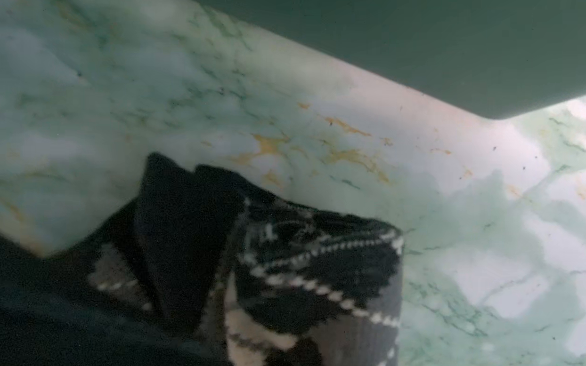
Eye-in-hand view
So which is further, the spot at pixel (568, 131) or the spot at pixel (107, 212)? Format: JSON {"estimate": "spot at pixel (568, 131)"}
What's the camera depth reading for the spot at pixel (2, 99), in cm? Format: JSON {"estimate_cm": 10.5}
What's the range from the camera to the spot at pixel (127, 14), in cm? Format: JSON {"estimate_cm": 11.2}
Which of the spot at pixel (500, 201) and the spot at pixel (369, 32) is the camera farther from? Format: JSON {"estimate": "spot at pixel (500, 201)"}
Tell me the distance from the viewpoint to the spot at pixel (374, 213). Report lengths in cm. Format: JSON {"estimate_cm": 11.5}
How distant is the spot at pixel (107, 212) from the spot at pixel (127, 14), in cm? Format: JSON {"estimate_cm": 5.8}
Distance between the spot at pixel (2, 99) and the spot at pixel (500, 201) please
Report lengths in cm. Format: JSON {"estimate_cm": 17.2}
